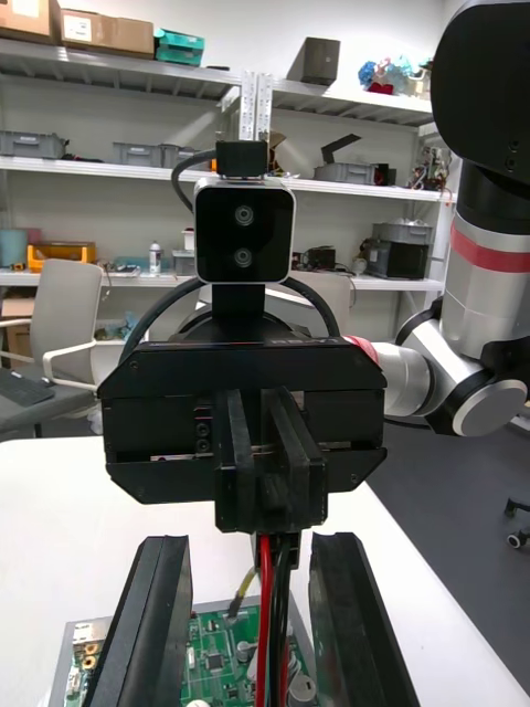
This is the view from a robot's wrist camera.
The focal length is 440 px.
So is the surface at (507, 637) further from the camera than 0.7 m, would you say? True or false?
True
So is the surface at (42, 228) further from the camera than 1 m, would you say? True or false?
True
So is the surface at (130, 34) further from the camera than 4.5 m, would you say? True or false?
False
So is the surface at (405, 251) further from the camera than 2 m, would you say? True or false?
True
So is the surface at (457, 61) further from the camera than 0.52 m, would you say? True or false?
False
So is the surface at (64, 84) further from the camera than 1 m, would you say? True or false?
True
